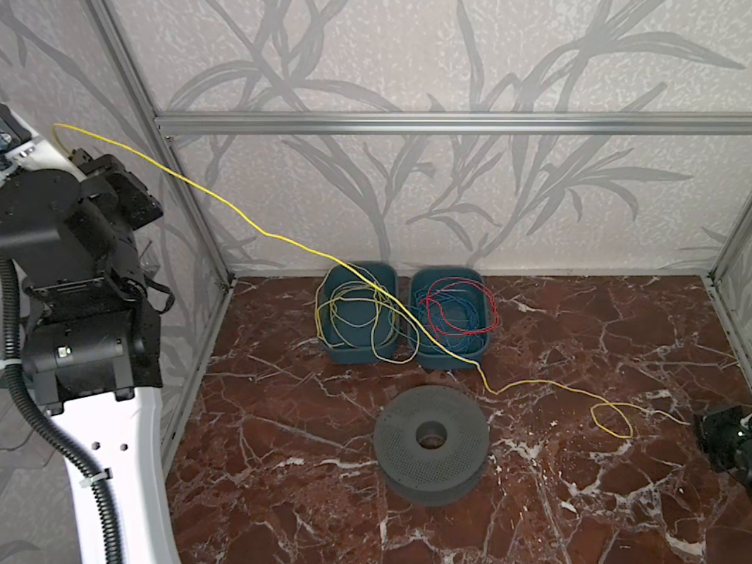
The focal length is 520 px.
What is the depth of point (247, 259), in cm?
124.5
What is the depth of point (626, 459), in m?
0.95
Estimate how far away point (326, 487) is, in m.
0.91
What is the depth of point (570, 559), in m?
0.83
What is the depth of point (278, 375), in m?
1.06
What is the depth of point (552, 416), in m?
1.00
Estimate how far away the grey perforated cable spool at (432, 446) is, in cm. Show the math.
Real span ~ 19.1 cm
Opposite edges: (375, 446), (488, 446)
Span in the image = 488 - 375 = 113 px
Distance = focal length * real span / span in the image = 520 * 19.1 / 113 = 87.9 cm
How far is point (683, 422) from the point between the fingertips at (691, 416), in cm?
2.2
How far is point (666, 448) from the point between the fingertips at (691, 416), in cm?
9.2
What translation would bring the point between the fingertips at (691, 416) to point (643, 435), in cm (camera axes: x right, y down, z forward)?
-5.6, 4.9, 7.0
